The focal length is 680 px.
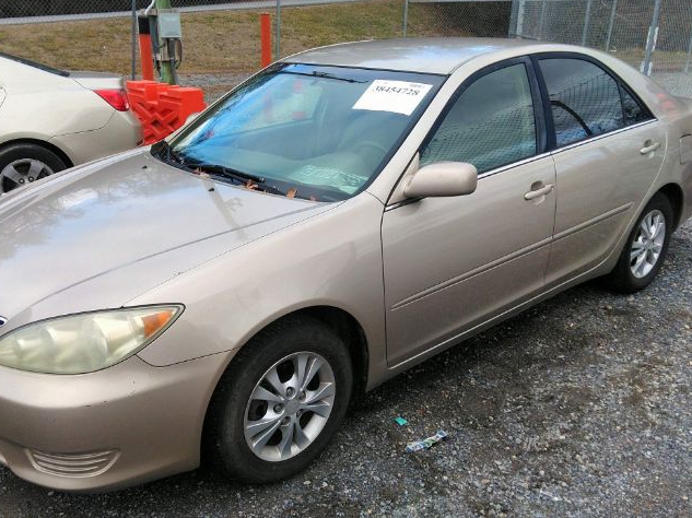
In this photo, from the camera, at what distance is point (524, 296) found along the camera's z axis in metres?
3.49

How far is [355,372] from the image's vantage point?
9.38 ft

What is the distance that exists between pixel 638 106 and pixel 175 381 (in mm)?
3272

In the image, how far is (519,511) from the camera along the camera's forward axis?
2530 millimetres

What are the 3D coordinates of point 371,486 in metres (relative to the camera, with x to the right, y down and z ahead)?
(0.10, 0.89, 2.62)

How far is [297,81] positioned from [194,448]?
2024mm

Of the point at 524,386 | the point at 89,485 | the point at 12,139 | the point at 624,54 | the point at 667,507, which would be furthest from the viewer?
the point at 624,54

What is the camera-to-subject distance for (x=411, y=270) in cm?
281

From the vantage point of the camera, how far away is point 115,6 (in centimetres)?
1980

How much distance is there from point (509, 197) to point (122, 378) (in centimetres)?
196

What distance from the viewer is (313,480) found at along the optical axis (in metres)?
2.66

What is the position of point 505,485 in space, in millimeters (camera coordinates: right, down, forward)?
(624, 889, 2659)

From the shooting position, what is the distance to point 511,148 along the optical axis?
10.9 ft

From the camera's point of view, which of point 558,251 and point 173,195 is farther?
point 558,251

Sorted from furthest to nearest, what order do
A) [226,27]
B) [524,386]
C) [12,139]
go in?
[226,27] → [12,139] → [524,386]

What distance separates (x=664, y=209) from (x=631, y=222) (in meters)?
0.46

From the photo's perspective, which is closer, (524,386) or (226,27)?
(524,386)

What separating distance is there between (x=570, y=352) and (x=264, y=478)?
1971 millimetres

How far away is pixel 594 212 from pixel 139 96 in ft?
16.3

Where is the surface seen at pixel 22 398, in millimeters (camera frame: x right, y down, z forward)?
(-1020, 439, 2067)

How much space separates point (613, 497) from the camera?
2.62 m

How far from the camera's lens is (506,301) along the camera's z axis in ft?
11.1

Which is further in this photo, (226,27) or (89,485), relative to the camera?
(226,27)
